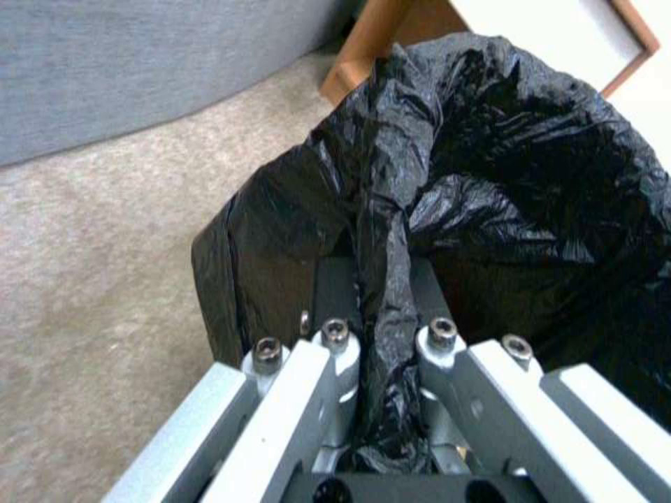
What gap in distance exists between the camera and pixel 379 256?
10.5 cm

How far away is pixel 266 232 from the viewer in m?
0.152

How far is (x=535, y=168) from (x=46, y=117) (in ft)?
1.308

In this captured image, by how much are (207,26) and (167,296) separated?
244 millimetres

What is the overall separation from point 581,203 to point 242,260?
7.02 inches

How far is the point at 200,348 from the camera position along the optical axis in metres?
0.354

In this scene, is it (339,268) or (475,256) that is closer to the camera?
(339,268)

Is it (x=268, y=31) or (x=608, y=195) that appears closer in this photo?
(x=608, y=195)

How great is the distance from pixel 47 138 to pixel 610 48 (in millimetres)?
738

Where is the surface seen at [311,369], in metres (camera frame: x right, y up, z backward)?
(-0.006, -0.022, -0.082)

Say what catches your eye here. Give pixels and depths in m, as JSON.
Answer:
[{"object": "bag", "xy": [490, 175], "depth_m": 0.184}]

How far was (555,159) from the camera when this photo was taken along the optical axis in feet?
0.578

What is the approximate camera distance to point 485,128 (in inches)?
6.62

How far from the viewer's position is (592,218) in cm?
18.0

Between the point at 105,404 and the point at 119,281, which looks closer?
the point at 105,404

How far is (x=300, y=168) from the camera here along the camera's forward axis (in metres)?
0.139

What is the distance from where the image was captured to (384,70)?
0.137m

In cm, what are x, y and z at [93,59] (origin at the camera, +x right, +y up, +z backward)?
(-22.5, 13.2, -31.3)
